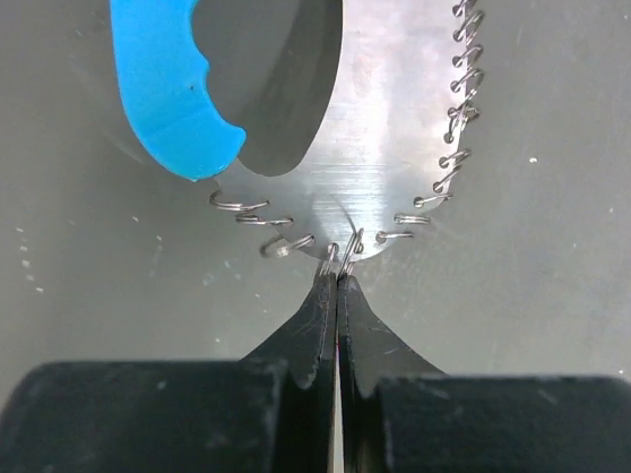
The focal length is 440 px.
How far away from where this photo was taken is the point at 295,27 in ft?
0.566

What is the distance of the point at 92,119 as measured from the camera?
0.169 m

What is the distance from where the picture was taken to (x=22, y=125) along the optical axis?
16.4 cm

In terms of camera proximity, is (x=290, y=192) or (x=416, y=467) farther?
(x=290, y=192)

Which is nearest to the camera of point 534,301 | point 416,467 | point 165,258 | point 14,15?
point 416,467

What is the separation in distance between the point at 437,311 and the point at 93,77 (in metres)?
0.188

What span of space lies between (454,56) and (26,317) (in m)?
0.204

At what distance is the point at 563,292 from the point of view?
246mm

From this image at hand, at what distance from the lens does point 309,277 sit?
0.209 meters

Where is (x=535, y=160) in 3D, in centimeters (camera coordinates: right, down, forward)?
(11.0, -3.8, 21.5)

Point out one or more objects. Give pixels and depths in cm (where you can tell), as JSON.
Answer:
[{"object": "shiny metal disc", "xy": [380, 93], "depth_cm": 16.7}, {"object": "keyring", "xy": [330, 254]}]

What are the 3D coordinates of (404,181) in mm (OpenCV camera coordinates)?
(36, -22, 179)

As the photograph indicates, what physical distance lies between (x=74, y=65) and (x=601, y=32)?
9.02 inches

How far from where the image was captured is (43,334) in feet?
0.628

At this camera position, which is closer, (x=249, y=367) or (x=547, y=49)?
(x=249, y=367)

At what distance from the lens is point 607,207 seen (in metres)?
0.234

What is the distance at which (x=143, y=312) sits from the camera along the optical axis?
0.198 metres
